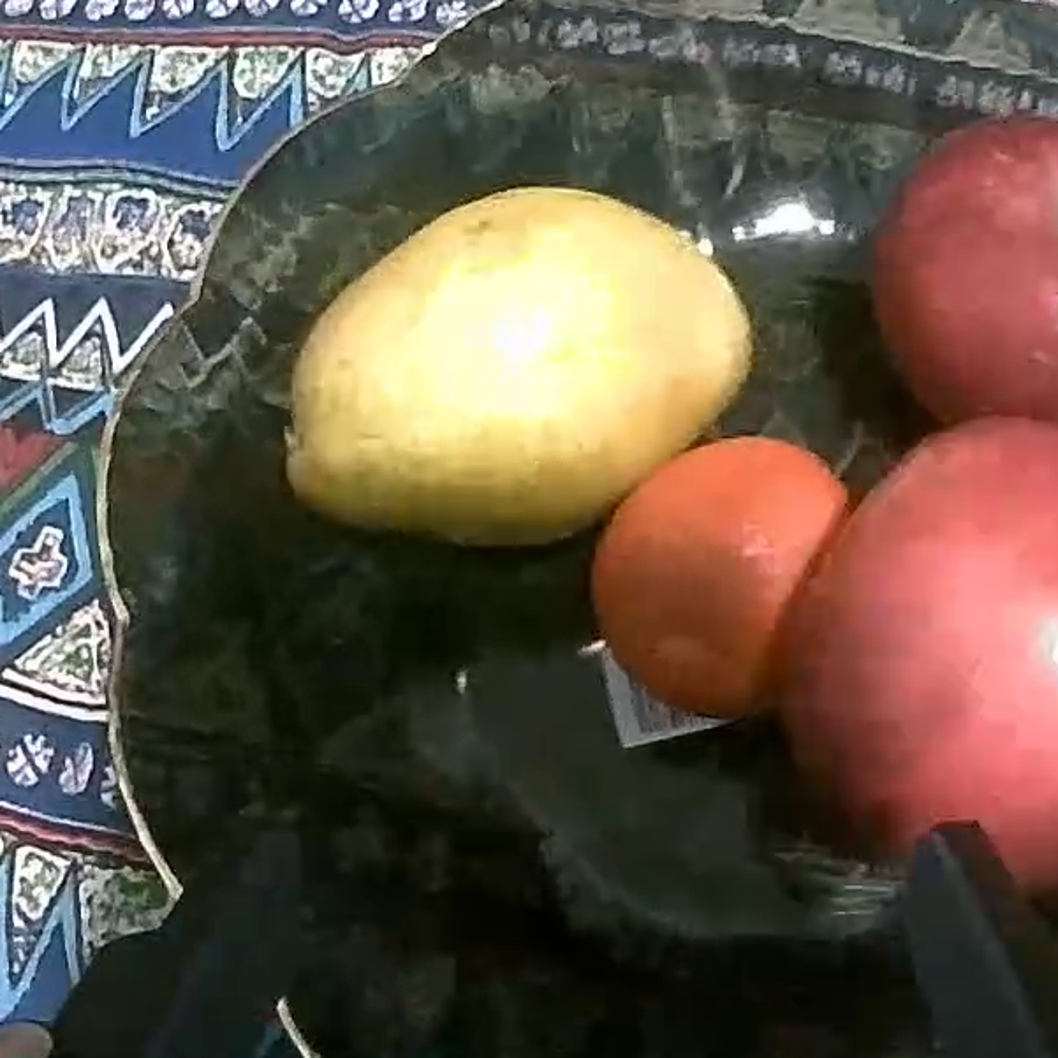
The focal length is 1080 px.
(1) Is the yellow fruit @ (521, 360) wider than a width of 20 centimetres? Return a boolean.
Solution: False
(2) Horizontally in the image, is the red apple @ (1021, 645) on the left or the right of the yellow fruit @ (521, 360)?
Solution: right
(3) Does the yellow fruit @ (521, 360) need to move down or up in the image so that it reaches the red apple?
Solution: down
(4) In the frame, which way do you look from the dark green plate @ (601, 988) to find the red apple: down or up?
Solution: up
